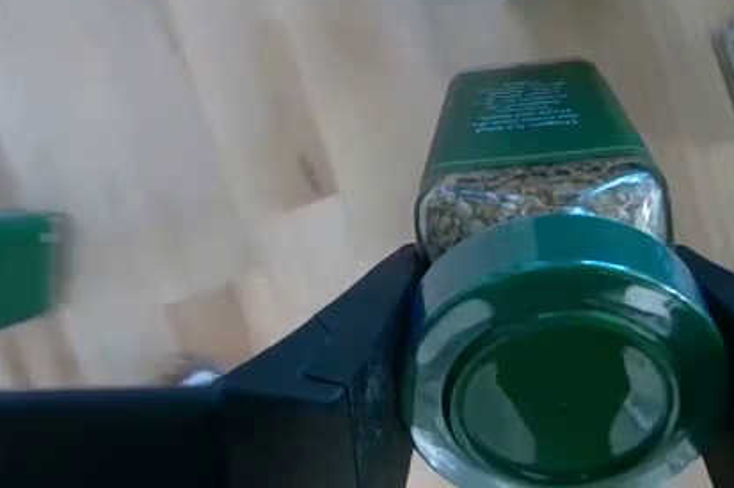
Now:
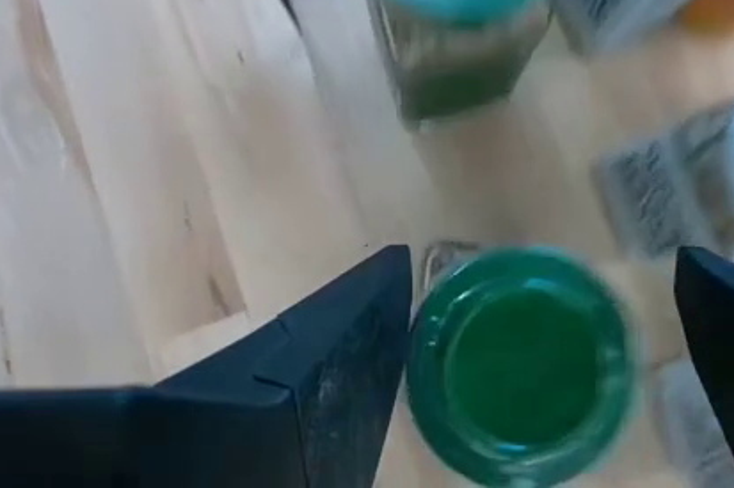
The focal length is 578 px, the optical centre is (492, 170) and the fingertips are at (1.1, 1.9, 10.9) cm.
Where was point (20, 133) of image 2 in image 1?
[119, 16]
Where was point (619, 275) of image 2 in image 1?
out of view
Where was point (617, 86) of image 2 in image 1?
out of view
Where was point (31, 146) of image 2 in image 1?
[129, 32]
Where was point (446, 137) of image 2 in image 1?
out of view
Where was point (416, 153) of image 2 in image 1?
[513, 16]
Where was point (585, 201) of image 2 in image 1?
[705, 70]
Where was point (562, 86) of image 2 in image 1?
out of view
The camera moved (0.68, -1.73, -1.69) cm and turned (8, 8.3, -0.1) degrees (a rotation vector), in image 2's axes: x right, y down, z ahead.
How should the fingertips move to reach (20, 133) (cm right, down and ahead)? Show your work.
In image 1: (119, 16)
Lens distortion: small
Without the rotation = (119, 16) rotated by (-8, -8.3, 0.1) degrees = (1, 87)
Shift in y = 87 - 133 = -46 px
Pixels from centre = 87 - 170 = -83 px
Depth = (focal length * move down - pixels from centre * move ahead) / shift = (578 * (-1.73) - (-83) * (-1.69)) / (-46) = (-999.94 - 140.27) / (-46) = -1140.21 / (-46) = 24.8 cm
Right of the camera ~ -20.6 cm
Down from the camera ~ -1.6 cm
From the fingertips = (right, down, depth) - fingertips = (-20.6, -1.6, 24.8) - (1.1, 1.9, 10.9) = (-21.7, -3.5, 13.9) cm
Would the fingertips close on that exact spot? no
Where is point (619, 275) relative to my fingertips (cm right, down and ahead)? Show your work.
In image 1: out of view, so can't triangulate
Depth by eye ~ 21.7 cm
Right of the camera = (x - centre x) * depth / focal length = (619 - 492) * 21.7 / 578 = 4.8 cm
Down from the camera = (y - centre y) * depth / focal length = (275 - 170) * 21.7 / 578 = 3.9 cm
From the fingertips = (right, down, depth) - fingertips = (4.8, 3.9, 21.7) - (1.1, 1.9, 10.9) = (3.7, 2.0, 10.8) cm
Would the fingertips close on that exact spot? no
